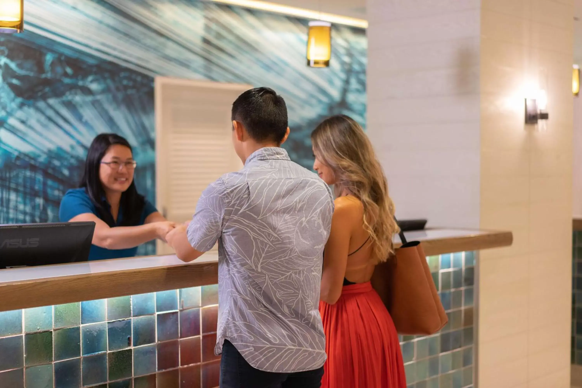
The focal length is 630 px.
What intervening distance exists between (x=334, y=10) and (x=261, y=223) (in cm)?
495

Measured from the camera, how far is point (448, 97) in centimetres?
376

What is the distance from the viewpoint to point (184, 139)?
5.78 meters

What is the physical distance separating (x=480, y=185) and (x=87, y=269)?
2.39m

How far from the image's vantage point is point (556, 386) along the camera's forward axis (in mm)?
4211

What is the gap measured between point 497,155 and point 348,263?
1897mm

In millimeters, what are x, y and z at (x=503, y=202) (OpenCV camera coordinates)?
(1280, 53, 3768)

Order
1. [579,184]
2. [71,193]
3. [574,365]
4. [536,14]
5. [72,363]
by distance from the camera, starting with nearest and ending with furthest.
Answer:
[72,363] → [71,193] → [536,14] → [574,365] → [579,184]

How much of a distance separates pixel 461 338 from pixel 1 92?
12.0ft

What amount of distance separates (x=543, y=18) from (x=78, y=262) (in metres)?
3.22

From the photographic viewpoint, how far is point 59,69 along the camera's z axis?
491 centimetres

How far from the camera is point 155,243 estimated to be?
220 inches

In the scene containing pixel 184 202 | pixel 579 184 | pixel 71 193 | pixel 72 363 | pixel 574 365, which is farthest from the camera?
pixel 579 184

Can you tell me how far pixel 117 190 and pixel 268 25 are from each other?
3.46m

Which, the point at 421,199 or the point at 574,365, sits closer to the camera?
the point at 421,199

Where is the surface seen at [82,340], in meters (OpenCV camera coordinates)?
(-0.69, 0.49, 2.08)

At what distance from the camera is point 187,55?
5.63m

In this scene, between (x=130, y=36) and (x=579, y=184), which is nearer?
(x=130, y=36)

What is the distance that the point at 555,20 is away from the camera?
160 inches

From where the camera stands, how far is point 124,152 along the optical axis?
10.4ft

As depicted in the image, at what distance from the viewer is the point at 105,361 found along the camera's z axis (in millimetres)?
2131

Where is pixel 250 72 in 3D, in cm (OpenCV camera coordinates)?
(-39, -117, 602)

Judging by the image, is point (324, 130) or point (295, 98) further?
point (295, 98)
